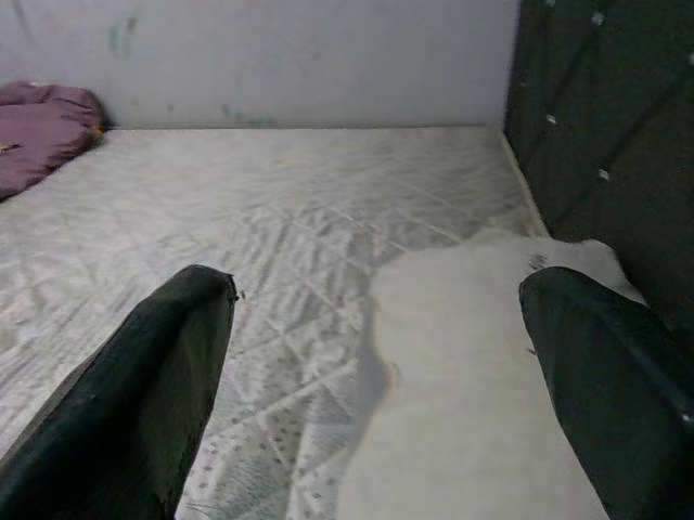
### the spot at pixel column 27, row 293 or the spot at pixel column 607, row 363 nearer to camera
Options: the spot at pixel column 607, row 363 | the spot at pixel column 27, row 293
the spot at pixel column 607, row 363

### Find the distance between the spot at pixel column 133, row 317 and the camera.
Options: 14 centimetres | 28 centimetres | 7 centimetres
7 centimetres

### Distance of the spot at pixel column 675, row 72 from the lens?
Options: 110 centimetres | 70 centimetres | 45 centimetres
45 centimetres

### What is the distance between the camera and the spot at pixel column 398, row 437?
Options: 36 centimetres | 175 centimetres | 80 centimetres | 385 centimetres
36 centimetres

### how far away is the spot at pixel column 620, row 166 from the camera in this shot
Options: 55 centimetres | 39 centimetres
55 centimetres

